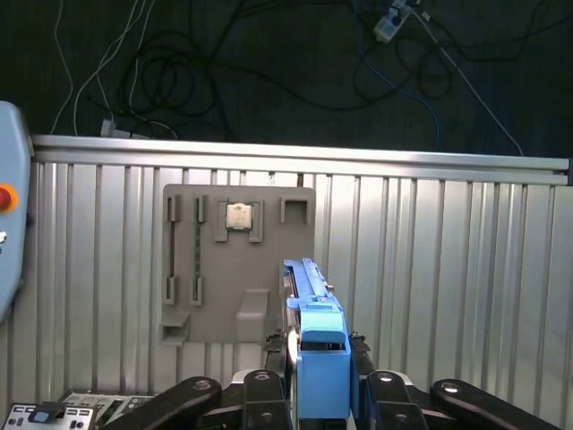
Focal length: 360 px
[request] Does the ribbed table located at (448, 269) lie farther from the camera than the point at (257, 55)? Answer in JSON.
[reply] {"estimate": false}
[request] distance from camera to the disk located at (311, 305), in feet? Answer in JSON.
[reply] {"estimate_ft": 0.5}
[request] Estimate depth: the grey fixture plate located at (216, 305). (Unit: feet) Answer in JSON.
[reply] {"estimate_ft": 1.6}
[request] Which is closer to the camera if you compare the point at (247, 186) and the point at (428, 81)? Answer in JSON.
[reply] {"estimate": "point at (247, 186)"}
